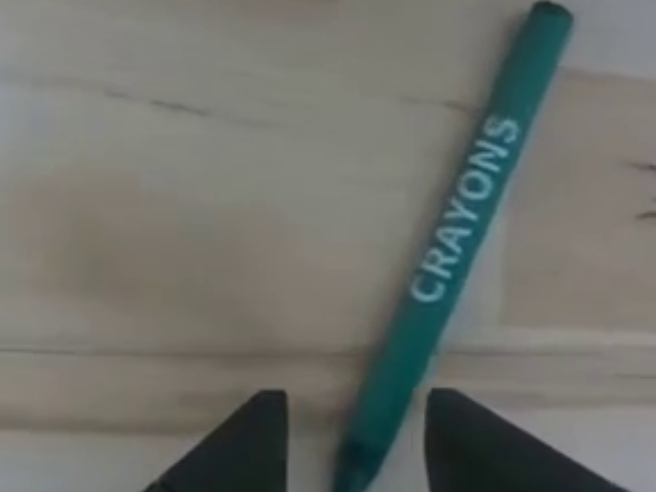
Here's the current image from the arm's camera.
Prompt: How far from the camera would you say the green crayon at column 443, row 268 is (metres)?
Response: 0.123

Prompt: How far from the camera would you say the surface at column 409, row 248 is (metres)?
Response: 0.125

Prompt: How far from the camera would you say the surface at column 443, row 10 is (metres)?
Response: 0.127

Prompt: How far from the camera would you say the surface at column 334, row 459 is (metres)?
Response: 0.121

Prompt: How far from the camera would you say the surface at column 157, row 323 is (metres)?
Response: 0.116

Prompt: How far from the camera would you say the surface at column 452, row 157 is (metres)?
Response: 0.127

